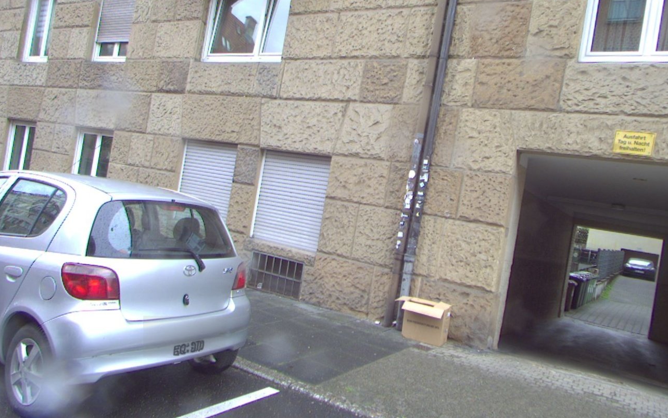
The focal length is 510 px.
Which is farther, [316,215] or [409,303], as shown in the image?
[316,215]

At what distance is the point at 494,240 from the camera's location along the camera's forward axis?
6142mm

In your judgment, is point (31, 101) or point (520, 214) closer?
point (520, 214)

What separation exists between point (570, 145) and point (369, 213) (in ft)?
8.89

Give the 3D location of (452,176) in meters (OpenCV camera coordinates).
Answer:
(1.52, -0.40, 6.49)

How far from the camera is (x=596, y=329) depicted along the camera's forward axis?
13190 millimetres

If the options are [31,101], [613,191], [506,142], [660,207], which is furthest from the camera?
[31,101]

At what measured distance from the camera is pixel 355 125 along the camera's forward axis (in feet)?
24.2

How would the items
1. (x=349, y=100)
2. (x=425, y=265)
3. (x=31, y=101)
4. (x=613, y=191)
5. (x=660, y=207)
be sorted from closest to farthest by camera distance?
1. (x=425, y=265)
2. (x=349, y=100)
3. (x=613, y=191)
4. (x=660, y=207)
5. (x=31, y=101)

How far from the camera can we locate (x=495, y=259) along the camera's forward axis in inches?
241

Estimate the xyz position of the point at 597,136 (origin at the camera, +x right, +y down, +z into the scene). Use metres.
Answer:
(2.96, -0.79, 5.62)

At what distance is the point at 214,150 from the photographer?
29.9 ft

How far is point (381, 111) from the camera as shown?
714 centimetres

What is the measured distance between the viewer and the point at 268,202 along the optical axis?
8.30 meters

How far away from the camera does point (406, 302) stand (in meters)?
6.31

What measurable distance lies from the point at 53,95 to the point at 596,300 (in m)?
19.2

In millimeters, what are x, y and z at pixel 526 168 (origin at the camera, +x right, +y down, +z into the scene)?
(2519, -507, 6592)

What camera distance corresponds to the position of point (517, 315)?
387 inches

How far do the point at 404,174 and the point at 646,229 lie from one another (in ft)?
32.0

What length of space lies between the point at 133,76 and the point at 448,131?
6.75 meters

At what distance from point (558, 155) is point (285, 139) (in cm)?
402

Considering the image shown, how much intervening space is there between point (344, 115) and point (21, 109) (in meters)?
9.11

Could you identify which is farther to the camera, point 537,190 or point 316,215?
point 537,190
